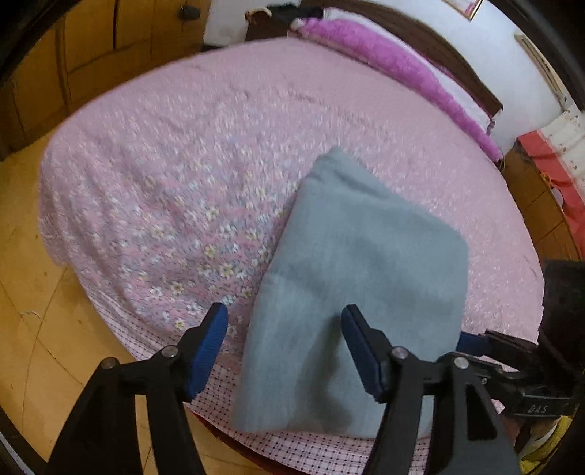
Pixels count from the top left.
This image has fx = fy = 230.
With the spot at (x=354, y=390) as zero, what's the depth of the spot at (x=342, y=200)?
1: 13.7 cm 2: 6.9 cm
2: 6.9 cm

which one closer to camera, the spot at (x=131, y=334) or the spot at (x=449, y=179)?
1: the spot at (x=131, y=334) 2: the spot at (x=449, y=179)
1: the spot at (x=131, y=334)

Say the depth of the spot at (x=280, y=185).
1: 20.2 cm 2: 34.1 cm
1: 20.2 cm

